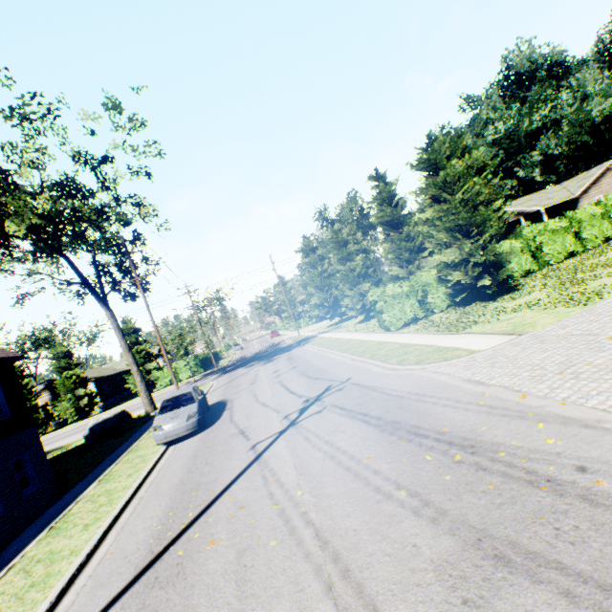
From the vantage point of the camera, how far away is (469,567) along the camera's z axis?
3.18 metres

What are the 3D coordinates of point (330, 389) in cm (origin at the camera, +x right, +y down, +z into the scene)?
(92, 315, 1152)

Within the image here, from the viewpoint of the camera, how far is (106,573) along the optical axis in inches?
214

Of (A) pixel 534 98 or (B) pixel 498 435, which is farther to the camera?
(A) pixel 534 98

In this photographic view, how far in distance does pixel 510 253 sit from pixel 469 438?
1452 cm

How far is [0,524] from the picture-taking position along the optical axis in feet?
37.4

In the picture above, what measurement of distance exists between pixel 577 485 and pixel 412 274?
2267 centimetres

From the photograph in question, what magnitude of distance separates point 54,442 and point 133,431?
51.2 ft

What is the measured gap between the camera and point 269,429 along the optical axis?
9609 mm

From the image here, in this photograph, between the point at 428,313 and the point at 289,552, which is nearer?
the point at 289,552

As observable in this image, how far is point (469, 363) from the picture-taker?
8.71 m

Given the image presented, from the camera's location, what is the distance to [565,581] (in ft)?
8.98

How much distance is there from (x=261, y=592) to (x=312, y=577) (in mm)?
678

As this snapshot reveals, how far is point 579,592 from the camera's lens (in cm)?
263

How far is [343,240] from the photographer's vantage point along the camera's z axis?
2956 centimetres

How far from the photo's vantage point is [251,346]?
211 ft

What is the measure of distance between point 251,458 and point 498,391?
6.08 m

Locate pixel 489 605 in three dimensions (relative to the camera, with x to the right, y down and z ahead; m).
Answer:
(1.66, 2.72, 2.78)

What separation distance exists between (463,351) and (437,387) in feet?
8.36

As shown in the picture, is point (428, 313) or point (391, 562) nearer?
point (391, 562)

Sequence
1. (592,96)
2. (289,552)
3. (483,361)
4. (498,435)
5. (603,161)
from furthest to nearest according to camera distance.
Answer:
(603,161), (592,96), (483,361), (498,435), (289,552)

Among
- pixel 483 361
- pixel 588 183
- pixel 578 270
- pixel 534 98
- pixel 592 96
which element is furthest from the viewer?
pixel 534 98

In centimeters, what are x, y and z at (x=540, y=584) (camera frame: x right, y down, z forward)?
(214, 254, 279)
